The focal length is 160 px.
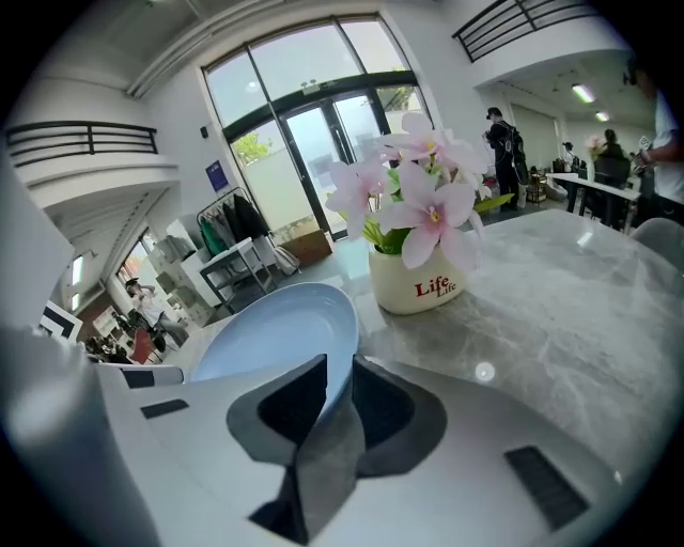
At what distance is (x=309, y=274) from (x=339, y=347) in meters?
2.01

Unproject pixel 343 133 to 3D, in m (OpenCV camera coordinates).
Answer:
(0.024, -2.256, 2.060)

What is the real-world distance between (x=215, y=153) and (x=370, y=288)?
10.031 ft

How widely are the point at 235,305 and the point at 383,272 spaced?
95.08 inches

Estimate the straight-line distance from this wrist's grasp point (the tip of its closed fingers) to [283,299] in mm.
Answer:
107

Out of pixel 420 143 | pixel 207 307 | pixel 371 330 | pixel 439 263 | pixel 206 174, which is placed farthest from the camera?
pixel 207 307

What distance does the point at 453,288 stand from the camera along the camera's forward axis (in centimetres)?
15.3

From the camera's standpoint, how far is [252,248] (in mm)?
1820

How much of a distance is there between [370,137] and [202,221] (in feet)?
9.69

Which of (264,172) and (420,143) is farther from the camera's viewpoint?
(264,172)

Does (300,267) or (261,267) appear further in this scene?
(300,267)

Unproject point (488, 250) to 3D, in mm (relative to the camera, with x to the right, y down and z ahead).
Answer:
(236, -41, 205)

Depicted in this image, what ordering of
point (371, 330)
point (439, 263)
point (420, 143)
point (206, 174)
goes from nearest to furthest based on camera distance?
point (420, 143)
point (439, 263)
point (371, 330)
point (206, 174)

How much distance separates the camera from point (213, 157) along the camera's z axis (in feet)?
5.62

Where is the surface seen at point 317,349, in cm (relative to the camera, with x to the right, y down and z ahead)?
(-2.3, 7.2, 14.8)

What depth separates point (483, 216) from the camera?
1799 mm

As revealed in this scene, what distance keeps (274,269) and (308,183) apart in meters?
1.54

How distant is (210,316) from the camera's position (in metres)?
2.39

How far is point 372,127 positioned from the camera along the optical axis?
2.05 m

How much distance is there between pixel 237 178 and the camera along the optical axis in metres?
1.99

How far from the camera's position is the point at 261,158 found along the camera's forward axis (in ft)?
6.94

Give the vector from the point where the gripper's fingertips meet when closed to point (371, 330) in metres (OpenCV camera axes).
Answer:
(0.040, 0.010, 0.070)

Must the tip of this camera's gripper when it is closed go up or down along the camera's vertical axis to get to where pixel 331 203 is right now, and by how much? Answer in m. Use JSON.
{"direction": "up", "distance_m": 0.119}

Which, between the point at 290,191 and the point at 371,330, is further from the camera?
the point at 290,191

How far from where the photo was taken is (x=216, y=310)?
8.159 feet

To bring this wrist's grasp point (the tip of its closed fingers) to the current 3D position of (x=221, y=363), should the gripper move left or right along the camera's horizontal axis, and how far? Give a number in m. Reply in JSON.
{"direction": "left", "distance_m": 0.138}

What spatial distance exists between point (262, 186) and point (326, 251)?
1553mm
